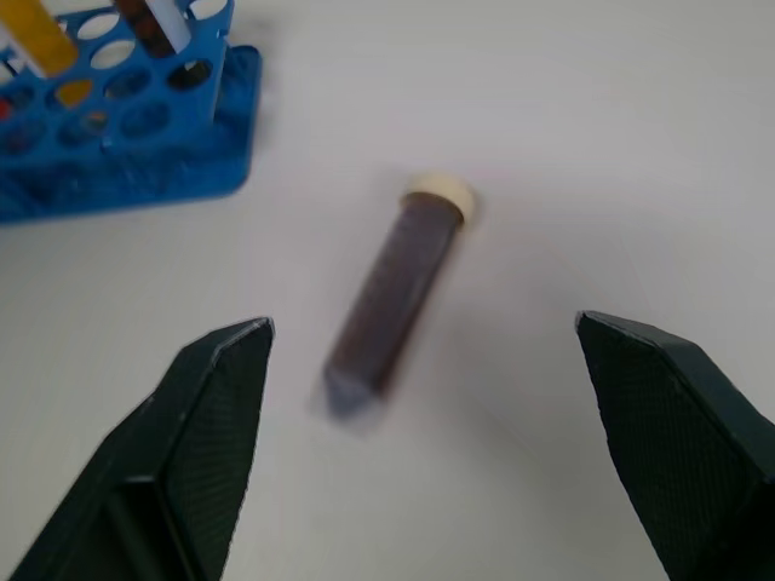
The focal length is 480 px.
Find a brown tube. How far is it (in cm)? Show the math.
Pixel: (395, 291)
Edge pixels: (334, 417), (452, 177)
Size in the image = √((452 - 334)² + (417 - 177)²) = 267 px
Physical size ≈ 11.8 cm
Depth = focal length × physical size / size in the image = 480 × 11.8 / 267 = 21.2 cm
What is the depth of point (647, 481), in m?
0.075
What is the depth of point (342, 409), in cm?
20.3
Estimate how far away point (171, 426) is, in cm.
6.1
